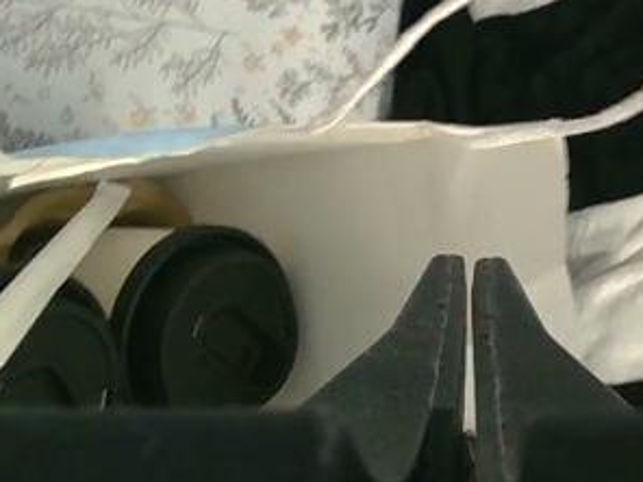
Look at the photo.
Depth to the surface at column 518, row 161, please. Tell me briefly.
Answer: That's 332 mm.
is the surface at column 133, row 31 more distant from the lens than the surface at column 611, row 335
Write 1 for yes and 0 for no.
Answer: 0
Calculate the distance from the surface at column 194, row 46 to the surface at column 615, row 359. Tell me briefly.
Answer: roughly 340 mm
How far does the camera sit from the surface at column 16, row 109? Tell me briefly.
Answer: The depth is 486 mm.
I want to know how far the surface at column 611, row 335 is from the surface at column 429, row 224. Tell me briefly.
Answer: About 306 mm apart.
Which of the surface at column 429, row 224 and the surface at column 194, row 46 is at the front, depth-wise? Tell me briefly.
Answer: The surface at column 429, row 224.
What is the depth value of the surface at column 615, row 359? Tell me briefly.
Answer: That's 620 mm.
